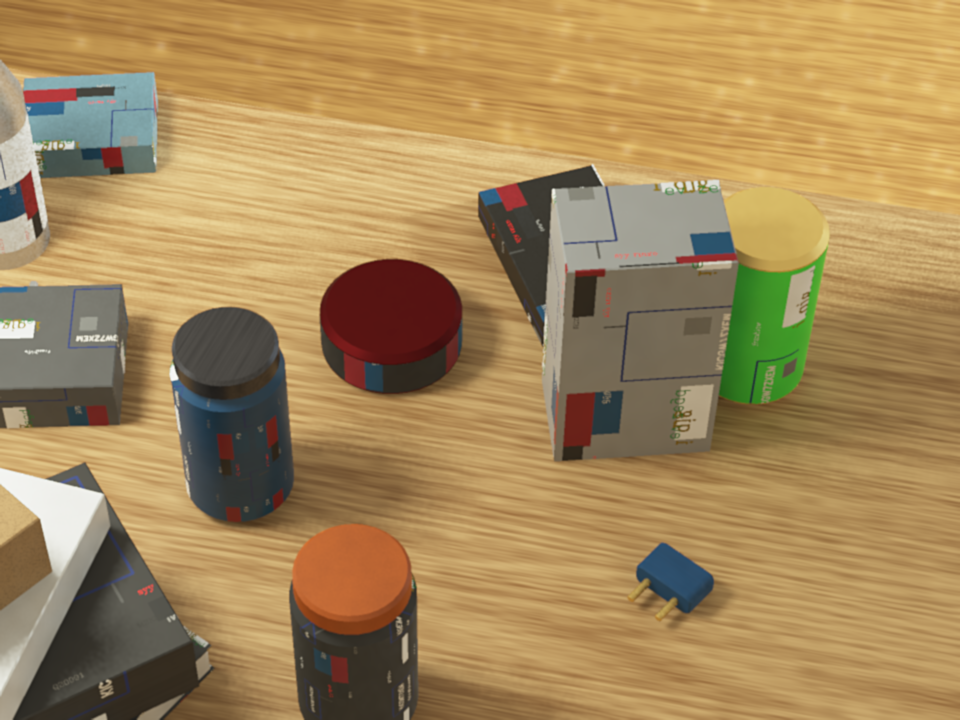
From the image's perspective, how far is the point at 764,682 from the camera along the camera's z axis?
1.139 m

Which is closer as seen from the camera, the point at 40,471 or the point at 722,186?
the point at 40,471

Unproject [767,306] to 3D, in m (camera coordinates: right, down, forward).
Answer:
(0.161, -0.030, 1.197)

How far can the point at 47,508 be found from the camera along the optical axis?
1.058 m

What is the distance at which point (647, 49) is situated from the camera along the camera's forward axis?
8.910 ft

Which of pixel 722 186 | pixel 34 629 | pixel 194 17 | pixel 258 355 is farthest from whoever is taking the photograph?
pixel 194 17

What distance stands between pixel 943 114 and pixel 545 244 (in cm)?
144.6

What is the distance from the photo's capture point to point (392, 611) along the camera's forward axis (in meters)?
1.030

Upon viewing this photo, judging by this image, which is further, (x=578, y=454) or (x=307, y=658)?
(x=578, y=454)

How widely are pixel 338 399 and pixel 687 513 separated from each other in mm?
217

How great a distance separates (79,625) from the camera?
3.432ft

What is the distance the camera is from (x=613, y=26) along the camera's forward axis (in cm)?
274.5

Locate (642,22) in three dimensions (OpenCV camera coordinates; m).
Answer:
(0.209, -0.433, 2.751)

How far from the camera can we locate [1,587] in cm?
100.7

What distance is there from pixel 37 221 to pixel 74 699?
395 mm

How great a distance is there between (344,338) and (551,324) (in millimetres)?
128

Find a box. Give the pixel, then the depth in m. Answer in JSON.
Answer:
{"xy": [636, 318], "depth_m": 1.149}

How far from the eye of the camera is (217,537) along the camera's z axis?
1.197m
